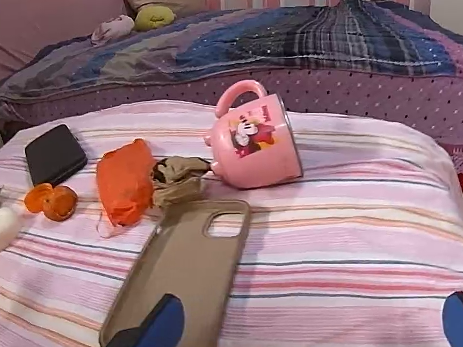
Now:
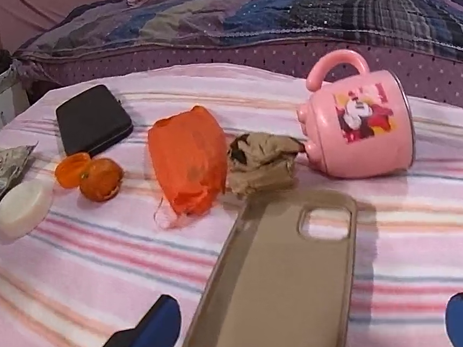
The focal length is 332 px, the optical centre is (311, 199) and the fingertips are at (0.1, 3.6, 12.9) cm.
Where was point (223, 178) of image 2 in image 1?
[151, 196]
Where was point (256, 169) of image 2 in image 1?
[170, 186]
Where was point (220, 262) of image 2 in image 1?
[139, 259]
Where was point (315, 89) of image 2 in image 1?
[220, 116]
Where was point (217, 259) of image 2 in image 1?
[137, 256]
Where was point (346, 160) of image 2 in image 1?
[241, 172]
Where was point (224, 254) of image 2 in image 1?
[143, 253]
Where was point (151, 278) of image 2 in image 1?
[92, 274]
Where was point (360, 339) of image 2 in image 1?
[239, 311]
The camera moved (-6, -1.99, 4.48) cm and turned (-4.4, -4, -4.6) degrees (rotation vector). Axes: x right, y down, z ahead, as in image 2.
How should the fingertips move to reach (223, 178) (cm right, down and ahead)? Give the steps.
Same point in image 1: (151, 196)
Lens distortion: too large to triangulate
Depth ≈ 23.6 cm
Right of the camera = (x - centre x) × depth / focal length = (223 - 311) × 23.6 / 332 = -6.3 cm
Down from the camera = (y - centre y) × depth / focal length = (178 - 199) × 23.6 / 332 = -1.5 cm
From the fingertips = (right, down, depth) - fingertips = (-6.3, -1.5, 23.6) - (0.1, 3.6, 12.9) = (-6.4, -5.1, 10.7) cm
Between the fingers? no
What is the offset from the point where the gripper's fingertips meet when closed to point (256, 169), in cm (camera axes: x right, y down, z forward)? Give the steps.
Same point in image 1: (170, 186)
Lens distortion: too large to triangulate
Depth ≈ 21.8 cm
Right of the camera = (x - centre x) × depth / focal length = (256 - 311) × 21.8 / 332 = -3.6 cm
Down from the camera = (y - centre y) × depth / focal length = (169 - 199) × 21.8 / 332 = -2.0 cm
From the fingertips = (right, down, depth) - fingertips = (-3.6, -2.0, 21.8) - (0.1, 3.6, 12.9) = (-3.7, -5.6, 8.9) cm
Between the fingers? no
